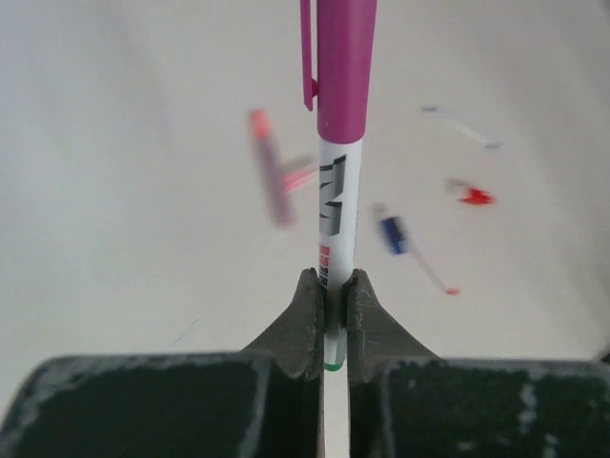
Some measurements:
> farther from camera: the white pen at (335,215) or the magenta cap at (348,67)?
white pen
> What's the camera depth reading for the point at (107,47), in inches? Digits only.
12.7
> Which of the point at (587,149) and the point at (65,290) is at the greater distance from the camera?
point at (587,149)
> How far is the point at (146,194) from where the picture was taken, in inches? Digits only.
12.0
